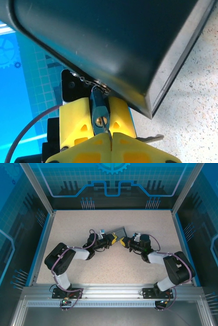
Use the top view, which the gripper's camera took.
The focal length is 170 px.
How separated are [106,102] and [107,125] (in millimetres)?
16

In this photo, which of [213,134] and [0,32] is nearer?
[213,134]

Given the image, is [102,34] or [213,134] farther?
[213,134]

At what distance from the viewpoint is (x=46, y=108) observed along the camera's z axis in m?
0.745

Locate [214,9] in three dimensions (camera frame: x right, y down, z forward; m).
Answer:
(0.112, -0.076, 0.178)

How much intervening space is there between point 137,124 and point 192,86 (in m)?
0.424

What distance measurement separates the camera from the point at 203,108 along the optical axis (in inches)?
9.37

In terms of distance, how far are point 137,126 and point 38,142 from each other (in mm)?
421

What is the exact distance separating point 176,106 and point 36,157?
242mm

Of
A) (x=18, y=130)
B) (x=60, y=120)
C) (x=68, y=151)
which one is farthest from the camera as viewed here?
(x=18, y=130)

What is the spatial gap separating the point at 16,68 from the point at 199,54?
0.748 meters

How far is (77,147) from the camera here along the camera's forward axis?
74 mm

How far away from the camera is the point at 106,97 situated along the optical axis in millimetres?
126

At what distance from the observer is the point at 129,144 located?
0.076 metres

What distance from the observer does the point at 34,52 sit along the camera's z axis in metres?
0.766

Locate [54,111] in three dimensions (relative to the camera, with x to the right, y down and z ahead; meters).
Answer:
(-0.234, 0.133, 0.745)

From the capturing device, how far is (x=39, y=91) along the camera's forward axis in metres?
0.750

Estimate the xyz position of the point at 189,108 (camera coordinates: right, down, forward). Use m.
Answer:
(0.128, 0.043, 0.273)

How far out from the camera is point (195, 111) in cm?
25.9

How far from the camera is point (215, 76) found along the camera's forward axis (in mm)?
201

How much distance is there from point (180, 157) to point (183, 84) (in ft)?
0.547

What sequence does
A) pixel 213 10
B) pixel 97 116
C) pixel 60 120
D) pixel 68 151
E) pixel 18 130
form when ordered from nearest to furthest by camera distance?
pixel 68 151, pixel 97 116, pixel 60 120, pixel 213 10, pixel 18 130
